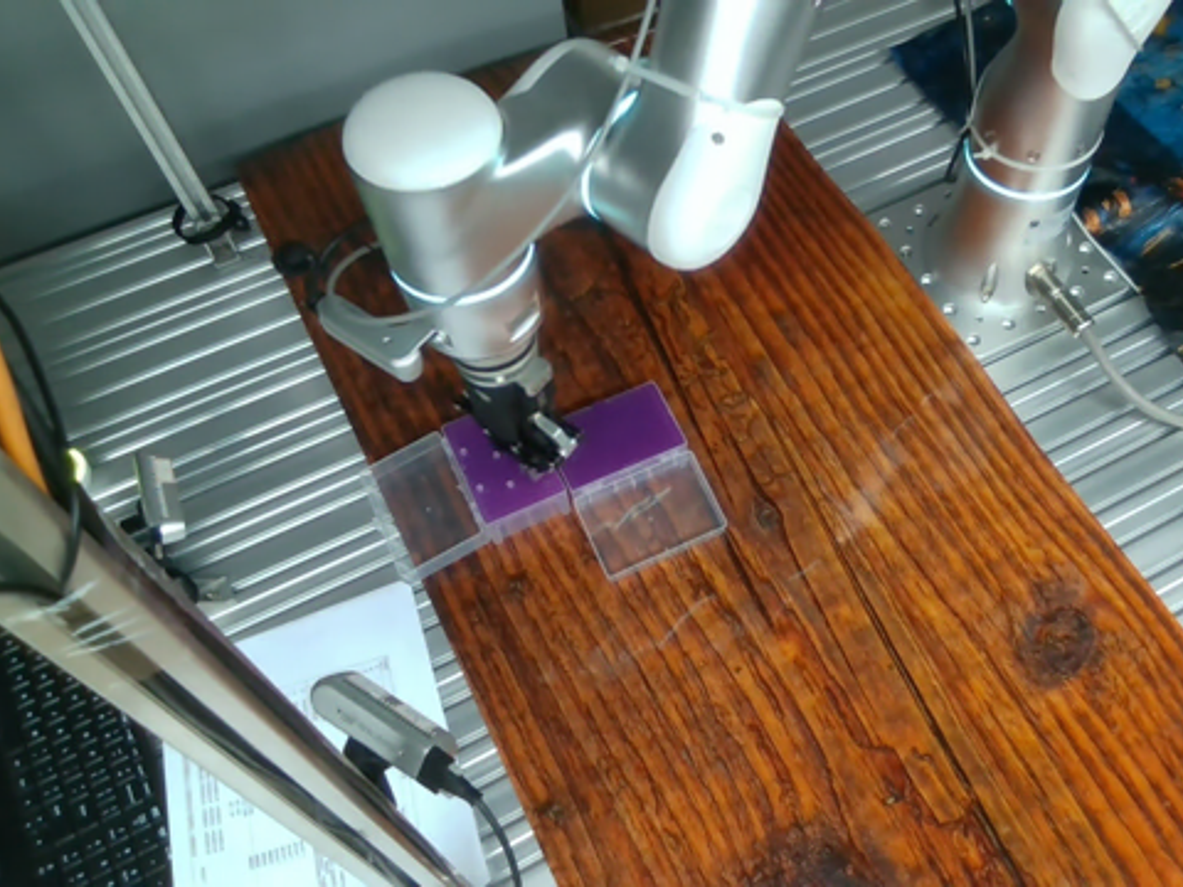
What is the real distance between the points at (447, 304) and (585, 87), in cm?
17.6
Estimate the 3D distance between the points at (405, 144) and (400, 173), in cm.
2.2
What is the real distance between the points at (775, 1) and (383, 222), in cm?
27.9
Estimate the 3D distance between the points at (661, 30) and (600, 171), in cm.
9.5
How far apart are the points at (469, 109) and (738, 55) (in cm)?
16.2
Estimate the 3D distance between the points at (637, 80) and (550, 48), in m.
0.063
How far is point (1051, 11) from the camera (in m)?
0.921
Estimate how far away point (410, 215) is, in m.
0.701
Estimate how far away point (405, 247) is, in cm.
73.0
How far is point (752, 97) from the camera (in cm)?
69.5
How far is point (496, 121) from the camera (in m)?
0.689
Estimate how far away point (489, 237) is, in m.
0.739
